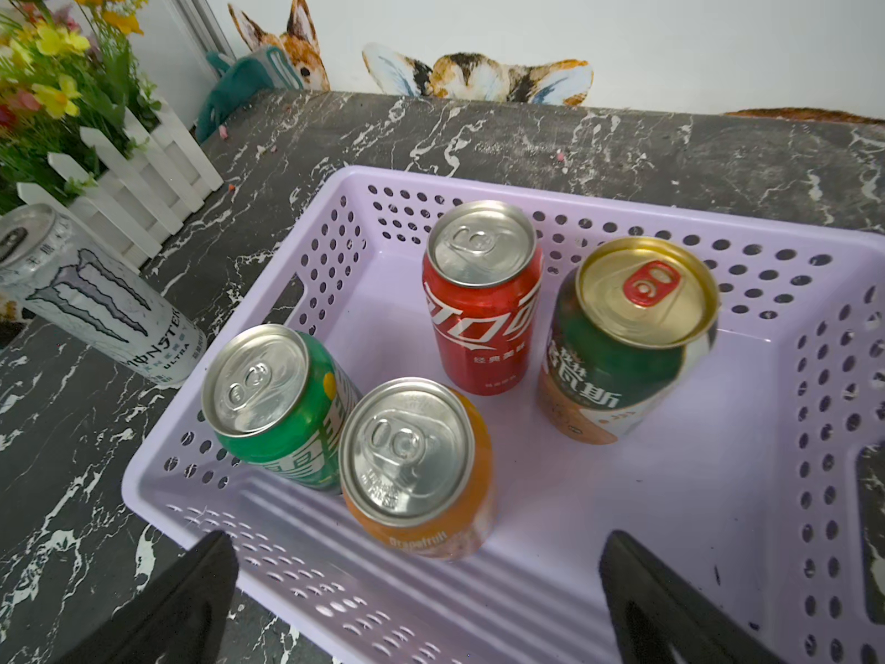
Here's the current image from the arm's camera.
A vertical line sweeps across the photo from right to left. Which does it reach last, the orange can at (414, 444) or the green can at (281, 397)? Format: JSON
Answer: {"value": "the green can"}
After rotating the image a quarter turn to the left, would the green can at (281, 397) sit above or below the red can at (484, 254)? Format: JSON
Answer: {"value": "below"}
If a banner gradually covered the image from the bottom up, which of the red can at (484, 254) or the orange can at (414, 444) would be hidden first? Format: JSON
Answer: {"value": "the orange can"}
A scan reads the image's pixels row by row starting from the bottom. Which does it reach first, the orange can at (414, 444) or the red can at (484, 254)? Format: JSON
Answer: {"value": "the orange can"}
